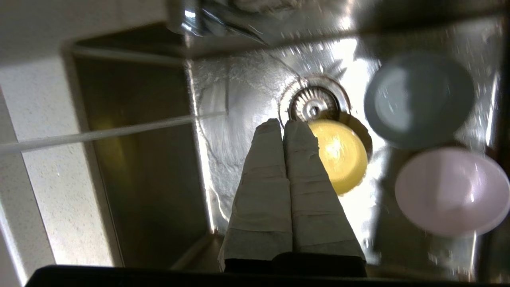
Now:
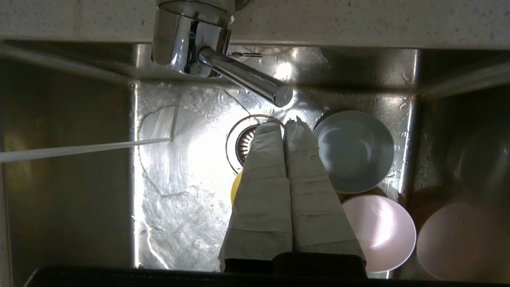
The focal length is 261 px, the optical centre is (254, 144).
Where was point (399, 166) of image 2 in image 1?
[486, 114]
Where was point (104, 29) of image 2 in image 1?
[141, 13]
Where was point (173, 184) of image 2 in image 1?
[233, 154]
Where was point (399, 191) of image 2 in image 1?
[487, 144]
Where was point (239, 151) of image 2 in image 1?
[293, 115]
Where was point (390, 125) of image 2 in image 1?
[471, 64]
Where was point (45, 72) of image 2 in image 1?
[111, 65]
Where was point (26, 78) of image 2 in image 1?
[98, 72]
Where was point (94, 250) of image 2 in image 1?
[175, 215]
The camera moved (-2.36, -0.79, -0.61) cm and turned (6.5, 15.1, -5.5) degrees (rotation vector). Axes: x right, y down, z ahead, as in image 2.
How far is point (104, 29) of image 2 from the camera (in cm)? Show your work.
Same point in image 1: (141, 13)
Lens distortion: small
With the camera's turn undone = (141, 13) rotated by (-6.5, -15.1, 5.5) degrees = (70, 17)
Disparity in x = 70 - 104 = -34 px
Pixels from centre = 70 - 254 = -184 px
Depth = (focal length × move right - pixels from centre × move ahead) / disparity = (261 × (-2.36) - (-184) × (-0.61)) / (-34) = (-615.96 - 112.24) / (-34) = -728.2 / (-34) = 21.4 cm
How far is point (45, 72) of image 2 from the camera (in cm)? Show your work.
Same point in image 1: (111, 65)
Lens distortion: small
With the camera's turn undone = (111, 65) rotated by (-6.5, -15.1, 5.5) degrees = (20, 65)
Disparity in x = 20 - 45 = -25 px
Pixels from centre = 20 - 254 = -234 px
Depth = (focal length × move right - pixels from centre × move ahead) / disparity = (261 × (-2.36) - (-234) × (-0.61)) / (-25) = (-615.96 - 142.74) / (-25) = -758.7 / (-25) = 30.3 cm
